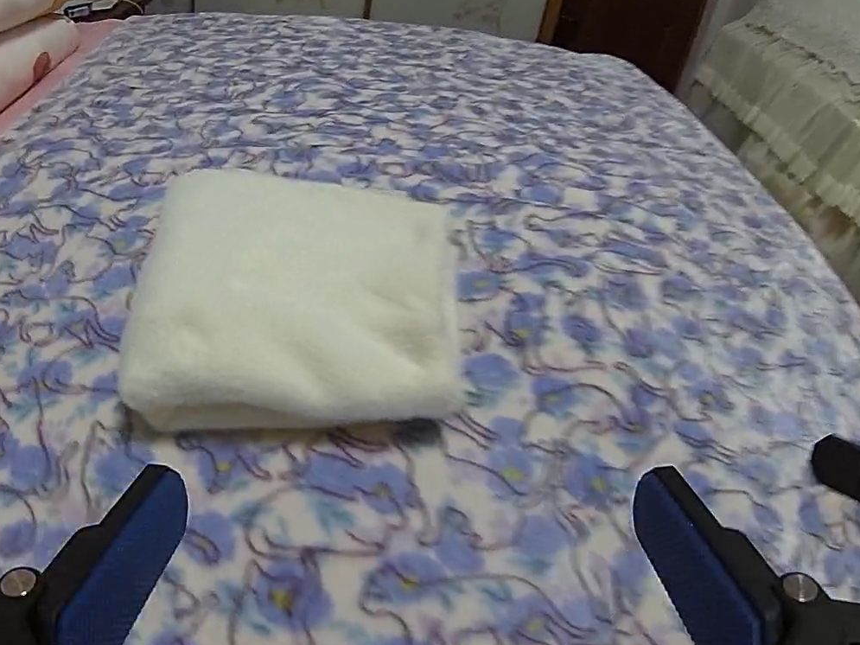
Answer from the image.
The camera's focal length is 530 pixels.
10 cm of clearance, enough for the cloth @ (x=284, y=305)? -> no
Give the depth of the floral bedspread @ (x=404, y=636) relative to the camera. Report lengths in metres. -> approx. 0.304 m
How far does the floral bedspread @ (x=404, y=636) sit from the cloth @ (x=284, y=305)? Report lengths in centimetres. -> approx. 25.6 cm
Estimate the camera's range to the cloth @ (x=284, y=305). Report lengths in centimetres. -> approx. 40.2 cm
